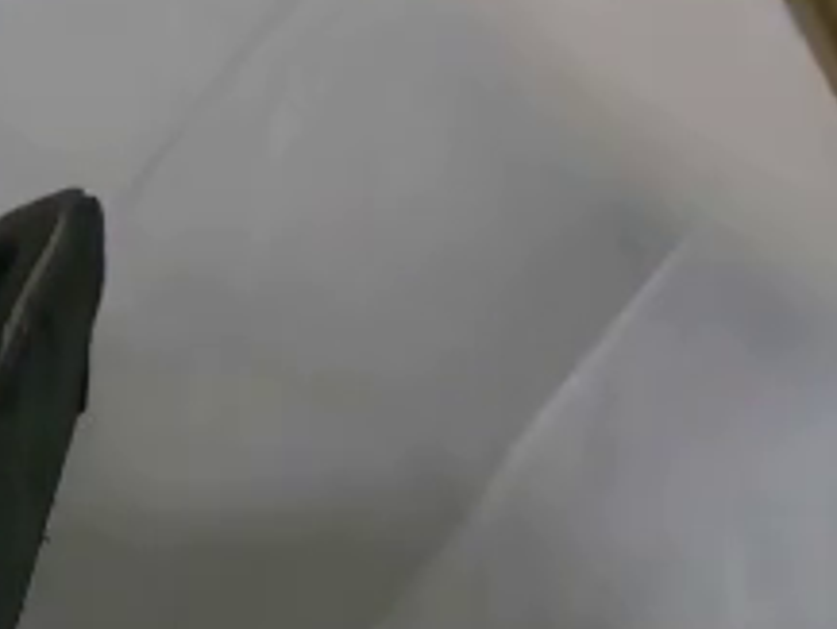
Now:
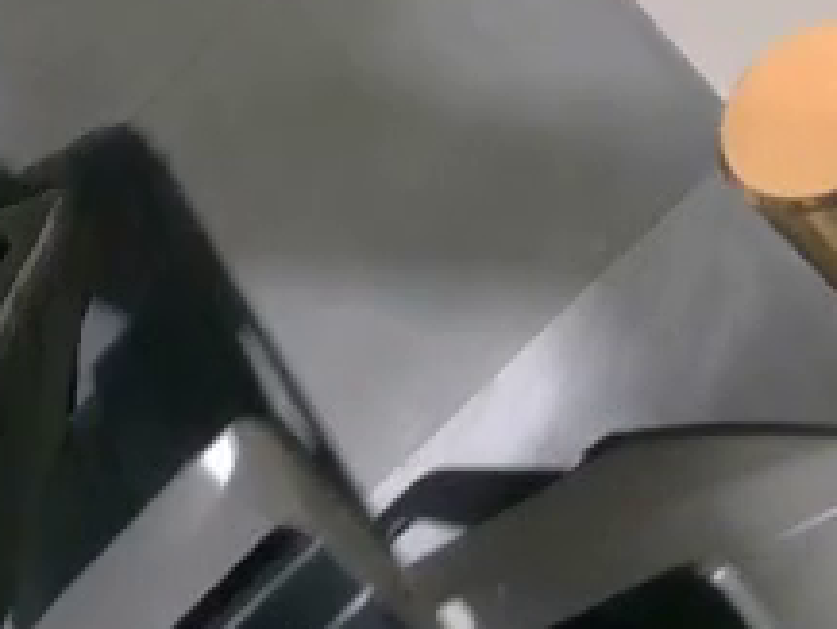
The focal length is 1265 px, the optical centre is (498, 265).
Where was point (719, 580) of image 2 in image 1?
out of view
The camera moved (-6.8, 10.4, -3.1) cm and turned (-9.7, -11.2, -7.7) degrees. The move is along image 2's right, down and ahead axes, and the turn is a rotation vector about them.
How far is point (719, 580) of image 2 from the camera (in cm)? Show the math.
Same point in image 1: out of view, so can't triangulate
Estimated depth: about 72.3 cm
